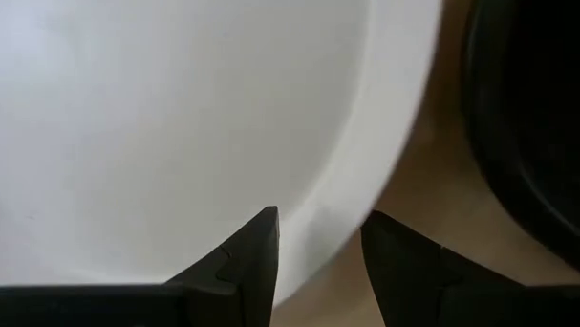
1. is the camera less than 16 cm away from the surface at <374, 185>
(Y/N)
Y.
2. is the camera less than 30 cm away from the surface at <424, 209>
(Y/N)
Y.
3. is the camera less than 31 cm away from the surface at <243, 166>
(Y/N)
Y.
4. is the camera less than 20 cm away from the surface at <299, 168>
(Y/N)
Y.
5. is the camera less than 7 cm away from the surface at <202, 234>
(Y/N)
N.
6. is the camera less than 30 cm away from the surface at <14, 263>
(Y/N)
Y.
